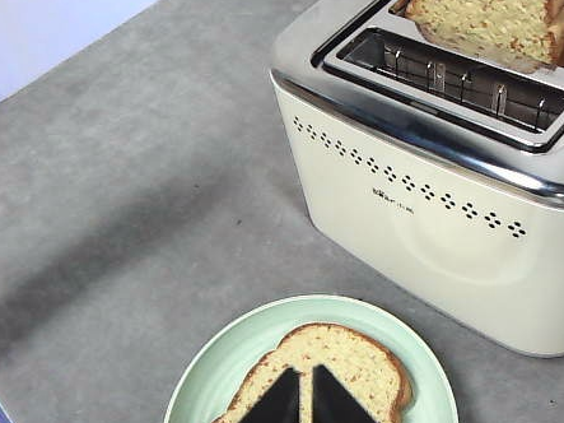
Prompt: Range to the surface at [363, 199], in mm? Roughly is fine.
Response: Approx. 390 millimeters.

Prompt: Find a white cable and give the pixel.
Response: Not found.

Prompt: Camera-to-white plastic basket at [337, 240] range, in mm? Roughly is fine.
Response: Not found.

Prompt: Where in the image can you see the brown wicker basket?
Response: No brown wicker basket in this image.

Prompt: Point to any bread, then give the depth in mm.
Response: [358, 368], 401 millimeters

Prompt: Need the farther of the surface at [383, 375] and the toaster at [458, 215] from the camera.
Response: The surface at [383, 375].

